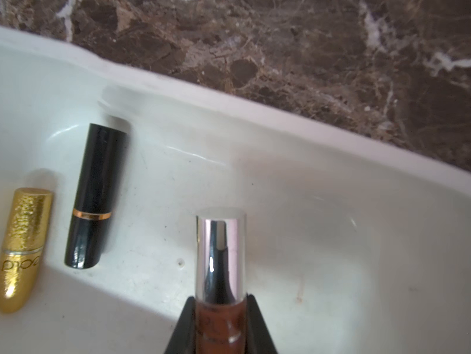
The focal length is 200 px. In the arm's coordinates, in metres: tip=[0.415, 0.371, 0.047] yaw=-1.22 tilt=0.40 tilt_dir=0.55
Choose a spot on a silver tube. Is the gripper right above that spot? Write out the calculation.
Silver tube: pixel (228, 274)
Where the gripper would land: (218, 290)
Offset right in the picture ≈ 0.005 m
Offset up in the picture ≈ 0.016 m
Picture right, in the arm's axes = (cos(yaw), sin(yaw)) = (cos(-1.22), sin(-1.22)) = (0.344, -0.939)
Picture up, in the arm's axes = (-sin(yaw), cos(yaw)) = (0.939, 0.344)
Move = offset right * picture right + offset up * picture up = 0.005 * (0.344, -0.939) + 0.016 * (0.939, 0.344) = (0.017, 0.001) m
Target = tip + move = (0.415, 0.371) + (0.017, 0.001) = (0.432, 0.372) m
Distance to move = sqrt(0.017^2 + 0.001^2) = 0.017 m
Lined up (within 0.02 m)? 0.017 < 0.02, so yes
